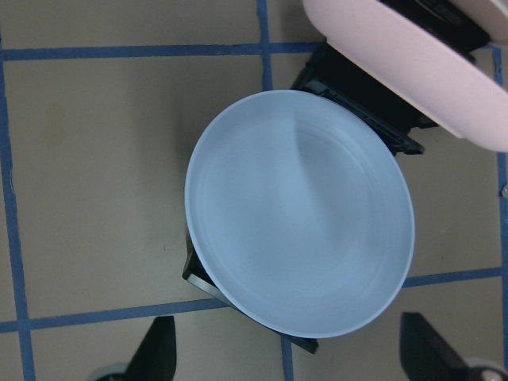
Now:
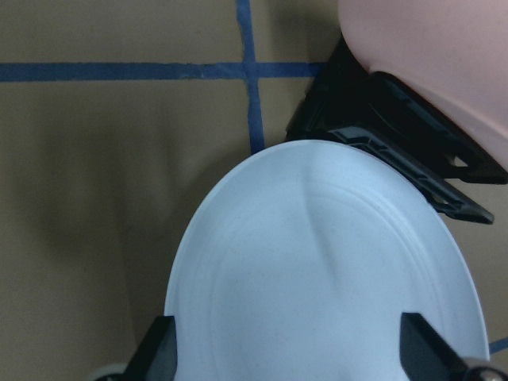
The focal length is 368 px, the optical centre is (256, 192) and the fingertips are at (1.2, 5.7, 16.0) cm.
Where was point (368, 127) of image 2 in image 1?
[323, 81]
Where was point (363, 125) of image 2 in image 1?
[320, 79]
